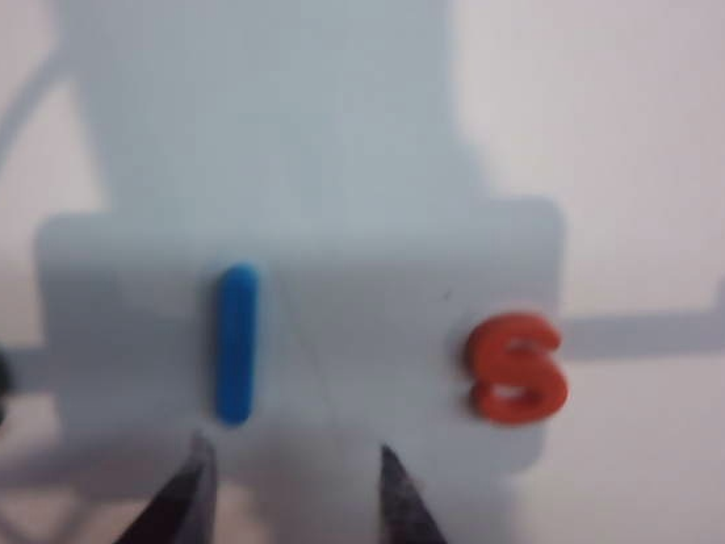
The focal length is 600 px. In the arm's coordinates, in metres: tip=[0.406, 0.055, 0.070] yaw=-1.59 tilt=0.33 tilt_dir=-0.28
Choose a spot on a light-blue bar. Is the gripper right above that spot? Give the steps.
Light-blue bar: at (234, 339)
Spot straight below the gripper: (297, 367)
Error right in the image ≈ -0.013 m
Error up in the image ≈ 0.009 m
Image right, in the arm's axes = (cos(yaw), sin(yaw)) = (cos(-1.59), sin(-1.59)) = (-0.019, -1.000)
Image up, in the arm's axes = (-sin(yaw), cos(yaw)) = (1.000, -0.019)
Move = error right · image right + error up · image up = -0.013 · (-0.019, -1.000) + 0.009 · (1.000, -0.019) = (0.009, 0.013) m
Goal = tip + move = (0.406, 0.055) + (0.009, 0.013) = (0.415, 0.068) m
Distance to move = √(0.009² + 0.013²) = 0.016 m
Lined up (within 0.02 m)? 0.016 < 0.02, so yes
